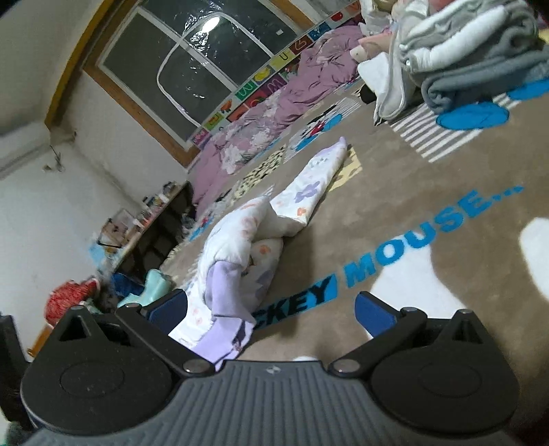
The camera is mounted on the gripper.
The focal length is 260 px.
Q1. camera distance: point [70, 157] less than point [235, 67]?
A1. No.

Q2. Tell me how far into the scene point [179, 24] sits, measured from the camera. A rough figure will do. Answer in a sentence.
A2. It's 1.4 meters away.

Q3. Assess if point [206, 44] is at a larger distance from the camera than point [395, 330].
A3. Yes.

Q4. How far is point [179, 24] away from point [70, 157]? A rough figure will do. Answer in a sentence.
A4. I get 1.6 meters.

